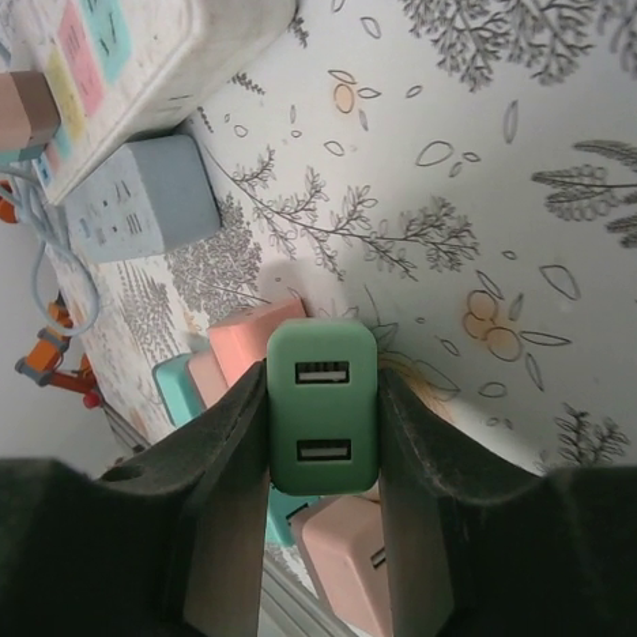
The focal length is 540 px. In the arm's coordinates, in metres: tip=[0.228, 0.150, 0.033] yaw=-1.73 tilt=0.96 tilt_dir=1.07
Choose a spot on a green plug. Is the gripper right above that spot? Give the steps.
Green plug: pixel (323, 447)
Spot straight below the gripper: (385, 348)
Offset right in the image ≈ 0.023 m (as if seen from straight overhead; perspective puts the point's pixel left of the landing spot)
Offset up in the image ≈ 0.003 m
Image right, in the arm's axes = (cos(yaw), sin(yaw)) = (cos(-1.73), sin(-1.73)) = (-0.159, -0.987)
Image up, in the arm's axes = (-sin(yaw), cos(yaw)) = (0.987, -0.159)
Move = offset right × image right + offset up × image up = 0.023 × (-0.159, -0.987) + 0.003 × (0.987, -0.159) = (-0.001, -0.023) m
Goal = tip + move = (0.228, 0.150) + (-0.001, -0.023) = (0.227, 0.127) m
Distance to move = √((-0.001)² + (-0.023)²) = 0.023 m
Lined up (within 0.02 m)? 0.023 ≥ 0.02, so no
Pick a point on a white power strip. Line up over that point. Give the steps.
White power strip: pixel (214, 25)
Spot straight below the gripper: (385, 348)
Offset right in the image ≈ -0.033 m
Offset up in the image ≈ 0.085 m
Image right, in the arm's axes = (cos(yaw), sin(yaw)) = (cos(-1.73), sin(-1.73)) = (-0.159, -0.987)
Image up, in the arm's axes = (-sin(yaw), cos(yaw)) = (0.987, -0.159)
Move = offset right × image right + offset up × image up = -0.033 × (-0.159, -0.987) + 0.085 × (0.987, -0.159) = (0.089, 0.019) m
Goal = tip + move = (0.228, 0.150) + (0.089, 0.019) = (0.317, 0.169) m
Distance to move = √(0.089² + 0.019²) = 0.091 m
Lined up already (within 0.02 m)? 0.091 ≥ 0.02, so no
